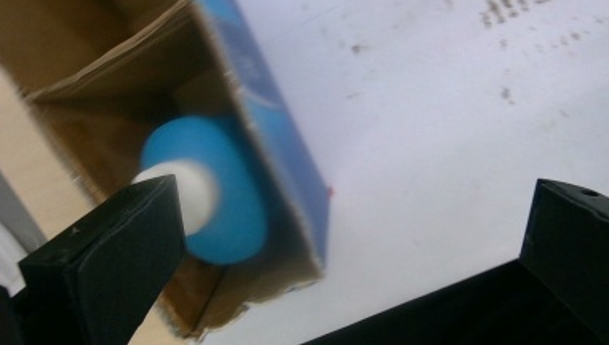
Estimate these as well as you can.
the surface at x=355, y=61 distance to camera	31.6 cm
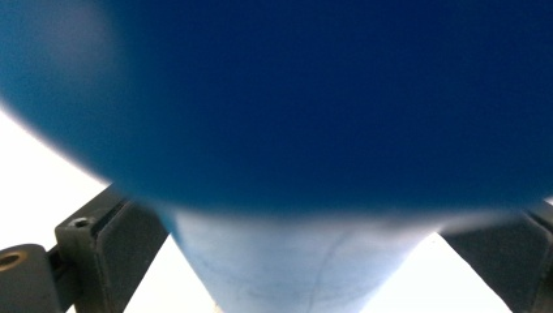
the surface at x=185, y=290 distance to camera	14.8 cm
